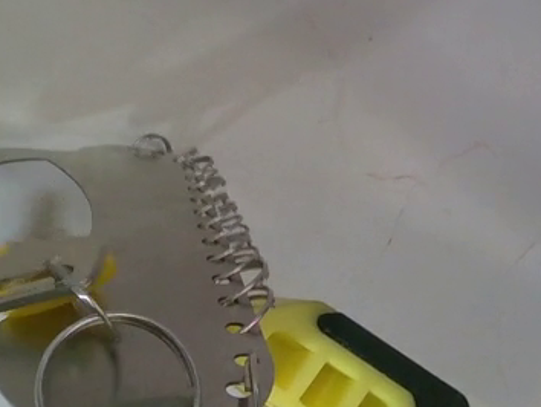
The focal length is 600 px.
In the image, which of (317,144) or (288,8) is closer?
(288,8)

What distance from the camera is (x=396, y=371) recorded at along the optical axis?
13.7 centimetres

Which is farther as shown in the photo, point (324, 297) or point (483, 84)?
point (483, 84)

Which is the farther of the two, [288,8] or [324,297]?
[324,297]

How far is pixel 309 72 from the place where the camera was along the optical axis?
25.7 cm

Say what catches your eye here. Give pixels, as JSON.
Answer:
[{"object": "keyring", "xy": [121, 384]}, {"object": "coiled chain", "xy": [228, 237]}]

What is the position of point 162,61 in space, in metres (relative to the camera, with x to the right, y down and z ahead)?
(-0.039, -0.051, 0.218)

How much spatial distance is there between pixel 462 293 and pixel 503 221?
51 mm

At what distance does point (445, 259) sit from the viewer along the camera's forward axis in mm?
351

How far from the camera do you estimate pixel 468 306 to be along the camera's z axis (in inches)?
14.90

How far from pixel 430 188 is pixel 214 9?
159 millimetres

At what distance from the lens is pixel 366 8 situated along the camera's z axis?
26.6 centimetres

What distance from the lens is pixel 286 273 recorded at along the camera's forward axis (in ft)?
0.92

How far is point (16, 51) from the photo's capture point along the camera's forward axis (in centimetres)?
18.8

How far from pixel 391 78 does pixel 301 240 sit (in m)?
0.09

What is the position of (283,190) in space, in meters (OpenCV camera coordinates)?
(0.006, -0.006, 0.266)

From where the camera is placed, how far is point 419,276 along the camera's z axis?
34.0cm

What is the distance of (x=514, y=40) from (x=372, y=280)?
0.15 metres
